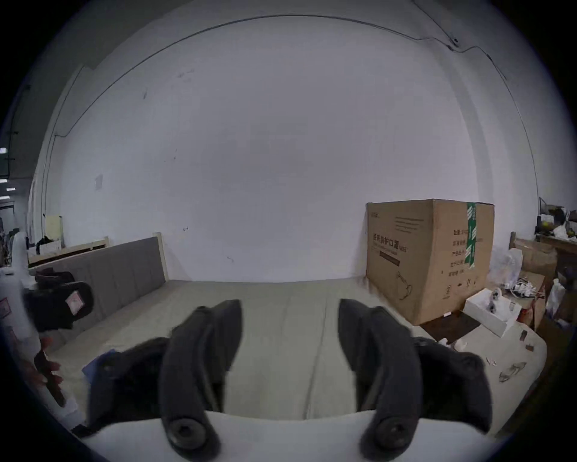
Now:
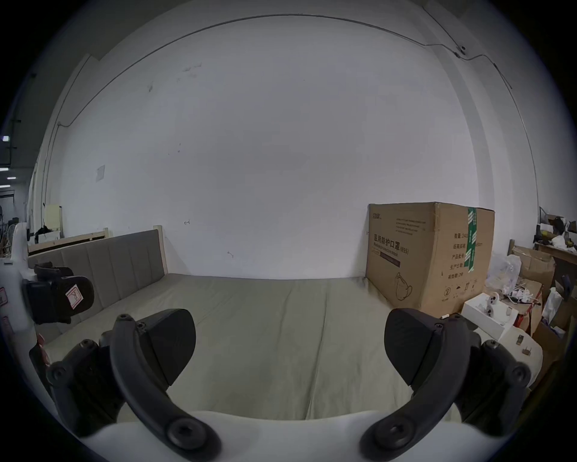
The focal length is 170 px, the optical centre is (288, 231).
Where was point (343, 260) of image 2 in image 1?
[343, 261]
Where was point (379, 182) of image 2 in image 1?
[376, 180]
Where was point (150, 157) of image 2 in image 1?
[146, 165]
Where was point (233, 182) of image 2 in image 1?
[229, 187]
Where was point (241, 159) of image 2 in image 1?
[236, 163]
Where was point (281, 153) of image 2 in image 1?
[276, 155]
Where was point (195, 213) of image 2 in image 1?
[193, 219]
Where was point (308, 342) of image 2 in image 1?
[308, 345]
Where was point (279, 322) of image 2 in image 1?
[279, 326]
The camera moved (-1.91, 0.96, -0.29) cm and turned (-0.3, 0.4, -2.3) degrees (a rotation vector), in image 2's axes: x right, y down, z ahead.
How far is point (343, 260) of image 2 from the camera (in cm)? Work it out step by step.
Same point in image 1: (343, 261)
Lens distortion: small
With the camera's turn undone = (343, 261) rotated by (0.3, -0.4, 2.3) degrees = (340, 262)
Disparity in x = 340 − 343 = -3 px, too small to triangulate
Estimated depth ≈ 110.4 cm
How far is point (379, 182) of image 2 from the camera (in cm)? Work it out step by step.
Same point in image 1: (376, 180)
Lens distortion: too large to triangulate
Estimated depth ≈ 102.1 cm
